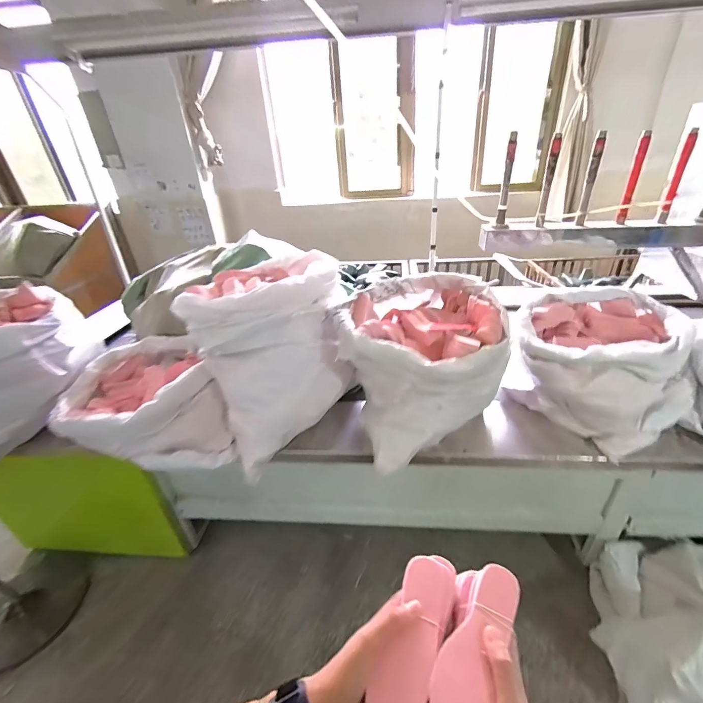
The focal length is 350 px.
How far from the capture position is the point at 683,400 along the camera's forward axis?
90.0 centimetres

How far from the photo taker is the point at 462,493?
1.47 meters

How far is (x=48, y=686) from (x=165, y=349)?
3.887 feet

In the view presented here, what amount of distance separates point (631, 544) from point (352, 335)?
4.671ft

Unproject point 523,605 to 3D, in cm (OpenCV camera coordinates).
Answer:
(65.6, 96.5, 130.3)

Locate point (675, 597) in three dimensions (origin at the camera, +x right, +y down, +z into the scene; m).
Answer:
(1.036, 0.785, 1.071)

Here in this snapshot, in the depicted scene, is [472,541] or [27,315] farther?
[472,541]

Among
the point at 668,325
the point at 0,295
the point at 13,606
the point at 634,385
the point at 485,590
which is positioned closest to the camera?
the point at 485,590

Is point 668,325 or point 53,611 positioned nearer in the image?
point 668,325

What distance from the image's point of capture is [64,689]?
121.9cm

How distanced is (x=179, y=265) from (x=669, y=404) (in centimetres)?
176.4

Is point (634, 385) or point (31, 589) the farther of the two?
point (31, 589)

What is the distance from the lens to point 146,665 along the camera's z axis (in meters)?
1.24

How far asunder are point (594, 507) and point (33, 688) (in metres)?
2.05

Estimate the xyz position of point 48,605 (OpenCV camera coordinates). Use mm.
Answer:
(-1167, 986, 1430)

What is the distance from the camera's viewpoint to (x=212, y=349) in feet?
2.98

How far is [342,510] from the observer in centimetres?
157.1

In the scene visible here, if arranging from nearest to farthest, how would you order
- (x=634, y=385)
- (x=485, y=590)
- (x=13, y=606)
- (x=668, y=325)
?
(x=485, y=590) < (x=634, y=385) < (x=668, y=325) < (x=13, y=606)

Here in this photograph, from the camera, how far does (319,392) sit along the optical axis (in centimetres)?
96.8

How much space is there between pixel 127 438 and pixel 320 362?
0.56m

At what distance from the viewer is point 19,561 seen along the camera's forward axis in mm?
1728

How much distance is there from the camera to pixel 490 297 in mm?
933

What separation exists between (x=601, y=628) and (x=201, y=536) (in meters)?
1.62
